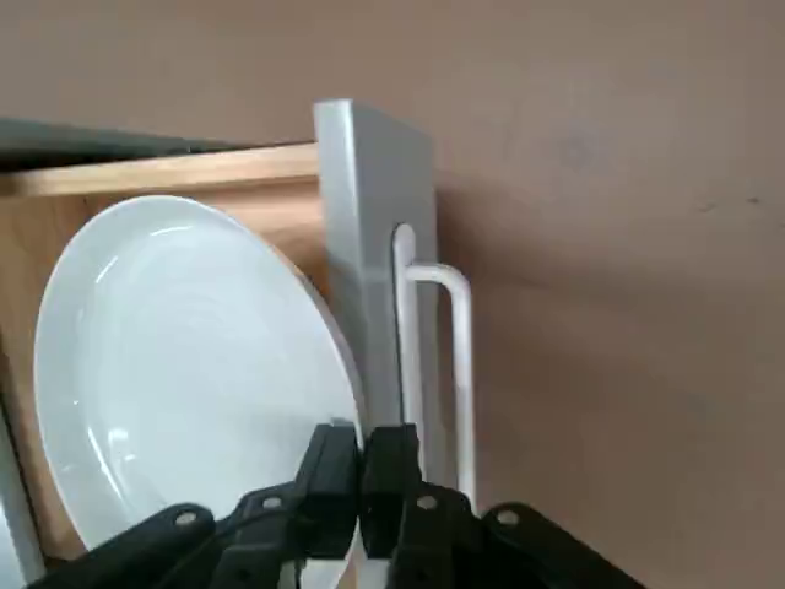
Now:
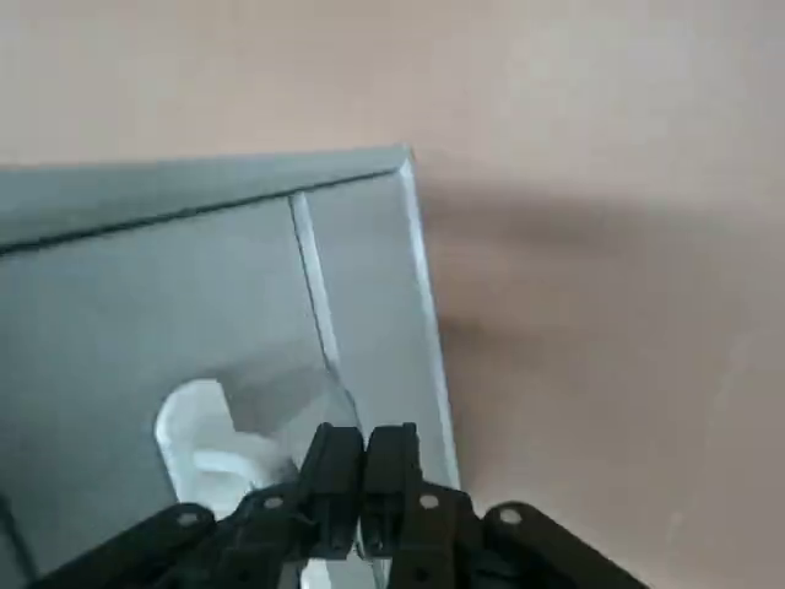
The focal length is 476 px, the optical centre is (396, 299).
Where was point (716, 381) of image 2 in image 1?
hidden
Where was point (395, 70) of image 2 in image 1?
[266, 95]
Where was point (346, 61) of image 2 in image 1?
[236, 86]
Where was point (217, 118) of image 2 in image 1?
[148, 116]
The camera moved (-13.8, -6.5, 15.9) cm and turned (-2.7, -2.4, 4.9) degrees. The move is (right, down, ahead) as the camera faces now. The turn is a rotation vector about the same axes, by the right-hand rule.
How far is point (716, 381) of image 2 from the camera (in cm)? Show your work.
Match in image 1: hidden, so can't triangulate
Depth by eye ≈ 33.9 cm
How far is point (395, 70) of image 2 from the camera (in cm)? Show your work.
Match in image 1: (266, 95)
Lens distortion: small
With the camera's turn undone = (266, 95) rotated by (2.7, 2.4, -4.9) degrees = (267, 82)
Parallax in x = 267 - 395 = -128 px
Pixels from centre = 267 - 396 = -129 px
Depth = (focal length * move right - pixels from centre * move ahead) / parallax = (476 * (-13.8) - (-129) * 15.9) / (-128) = (-6568.8 - (-2051.1)) / (-128) = -4517.7 / (-128) = 35.3 cm
